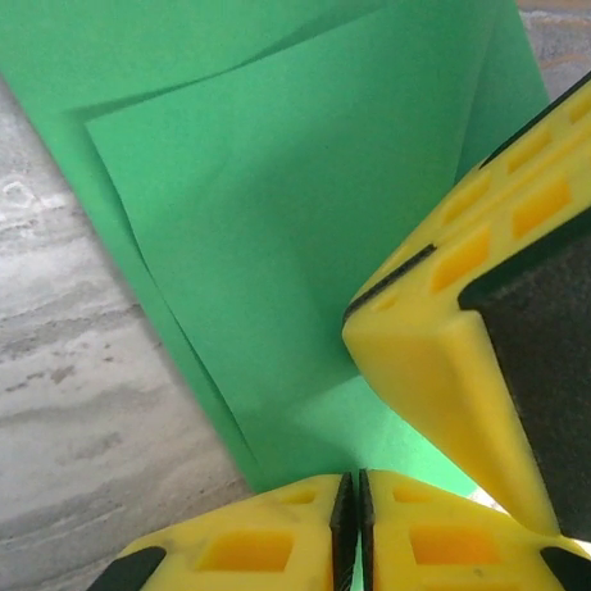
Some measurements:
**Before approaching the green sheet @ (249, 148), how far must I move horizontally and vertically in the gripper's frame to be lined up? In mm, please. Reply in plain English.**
It's 17 millimetres left and 60 millimetres up in the gripper's frame.

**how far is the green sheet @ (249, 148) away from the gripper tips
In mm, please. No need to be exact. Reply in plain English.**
Estimated at 64 millimetres.

